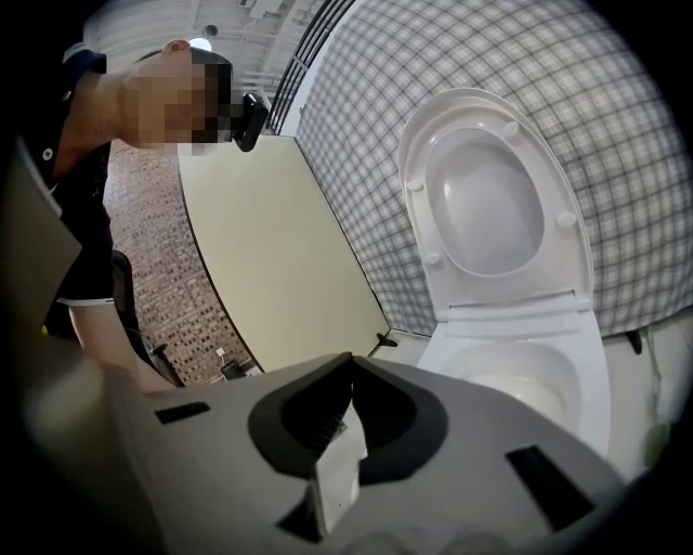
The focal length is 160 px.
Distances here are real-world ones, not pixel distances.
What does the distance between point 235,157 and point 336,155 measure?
24.72 inches

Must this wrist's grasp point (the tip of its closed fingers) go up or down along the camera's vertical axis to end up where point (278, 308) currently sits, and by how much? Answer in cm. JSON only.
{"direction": "down", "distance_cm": 11.7}

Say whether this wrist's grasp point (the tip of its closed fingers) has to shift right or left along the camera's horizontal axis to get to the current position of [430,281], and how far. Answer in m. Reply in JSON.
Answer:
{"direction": "right", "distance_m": 0.223}

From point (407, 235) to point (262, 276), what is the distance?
741 millimetres

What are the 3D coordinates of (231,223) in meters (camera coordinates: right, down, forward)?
(-0.607, -0.269, 0.725)

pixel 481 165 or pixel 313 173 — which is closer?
pixel 481 165

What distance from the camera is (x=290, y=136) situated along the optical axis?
1015 mm

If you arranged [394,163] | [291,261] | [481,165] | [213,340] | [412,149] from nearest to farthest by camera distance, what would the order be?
1. [481,165]
2. [412,149]
3. [394,163]
4. [291,261]
5. [213,340]

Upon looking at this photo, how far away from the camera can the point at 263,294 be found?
2.542 feet

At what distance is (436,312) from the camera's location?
1.322ft

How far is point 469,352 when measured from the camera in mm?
284

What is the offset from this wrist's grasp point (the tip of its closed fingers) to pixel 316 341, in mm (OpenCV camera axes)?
(-170, 323, 775)

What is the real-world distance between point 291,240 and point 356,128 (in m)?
0.678

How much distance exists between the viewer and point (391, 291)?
1.007m

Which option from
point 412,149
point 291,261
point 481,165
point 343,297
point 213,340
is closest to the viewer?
point 481,165

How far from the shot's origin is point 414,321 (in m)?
0.940

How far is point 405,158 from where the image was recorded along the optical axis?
36.2 centimetres

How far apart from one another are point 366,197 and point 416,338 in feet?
2.998

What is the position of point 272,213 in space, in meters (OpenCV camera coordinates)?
(-0.438, -0.362, 0.865)

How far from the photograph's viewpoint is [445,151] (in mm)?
283

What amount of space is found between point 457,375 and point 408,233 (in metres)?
0.588

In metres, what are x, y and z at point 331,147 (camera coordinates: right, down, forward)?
(-0.094, -0.745, 0.813)

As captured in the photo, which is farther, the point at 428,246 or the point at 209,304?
the point at 209,304

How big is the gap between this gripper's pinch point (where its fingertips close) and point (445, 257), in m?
0.351

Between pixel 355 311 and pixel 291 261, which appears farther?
pixel 355 311

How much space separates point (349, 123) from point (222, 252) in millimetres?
892

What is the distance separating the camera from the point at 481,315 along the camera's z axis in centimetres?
30.6
